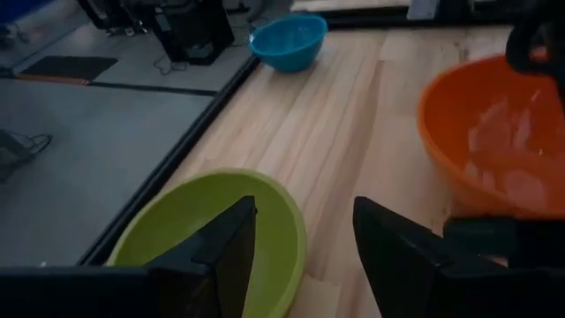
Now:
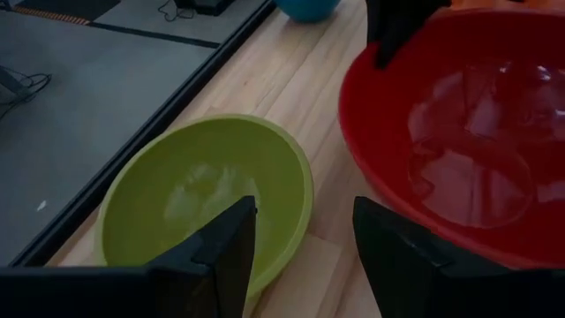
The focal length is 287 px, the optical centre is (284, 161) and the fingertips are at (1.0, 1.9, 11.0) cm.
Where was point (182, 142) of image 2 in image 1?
[178, 201]
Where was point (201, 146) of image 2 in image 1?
[198, 201]
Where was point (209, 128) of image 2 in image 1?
[205, 183]
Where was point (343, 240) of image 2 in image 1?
[342, 279]
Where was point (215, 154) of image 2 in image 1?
[212, 207]
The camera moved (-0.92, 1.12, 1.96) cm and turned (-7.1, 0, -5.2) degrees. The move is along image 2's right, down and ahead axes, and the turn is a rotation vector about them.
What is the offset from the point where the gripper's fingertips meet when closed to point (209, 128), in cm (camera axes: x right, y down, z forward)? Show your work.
Same point in image 1: (205, 183)
Lens distortion: small
Corrected for the turn = (205, 183) rotated by (7.1, 0, 5.2) degrees = (205, 140)
Disparity in y = 140 - 128 = 12 px
Pixels from centre = 140 - 161 = -21 px
Depth = (focal length * move down - pixels from centre * move ahead) / disparity = (287 * 1.12 - (-21) * 1.96) / 12 = (321.44 - (-41.16)) / 12 = 362.6 / 12 = 30.2 cm
Right of the camera = (x - centre x) * depth / focal length = (209 - 284) * 30.2 / 287 = -7.9 cm
Down from the camera = (y - centre y) * depth / focal length = (128 - 161) * 30.2 / 287 = -3.5 cm
From the fingertips = (right, down, depth) - fingertips = (-7.9, -3.5, 30.2) - (1.0, 1.9, 11.0) = (-8.9, -5.4, 19.2) cm
Between the fingers? no
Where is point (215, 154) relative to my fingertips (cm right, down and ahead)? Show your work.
Same point in image 1: (212, 207)
Lens distortion: small
Corrected for the turn = (212, 207) rotated by (7.1, 0, 5.2) degrees = (211, 164)
Disparity in y = 164 - 154 = 10 px
Pixels from centre = 164 - 161 = 3 px
Depth = (focal length * move down - pixels from centre * move ahead) / disparity = (287 * 1.12 - 3 * 1.96) / 10 = (321.44 - 5.88) / 10 = 315.56 / 10 = 31.6 cm
Right of the camera = (x - centre x) * depth / focal length = (215 - 284) * 31.6 / 287 = -7.6 cm
Down from the camera = (y - centre y) * depth / focal length = (154 - 161) * 31.6 / 287 = -0.8 cm
From the fingertips = (right, down, depth) - fingertips = (-7.6, -0.8, 31.6) - (1.0, 1.9, 11.0) = (-8.6, -2.7, 20.6) cm
Between the fingers? no
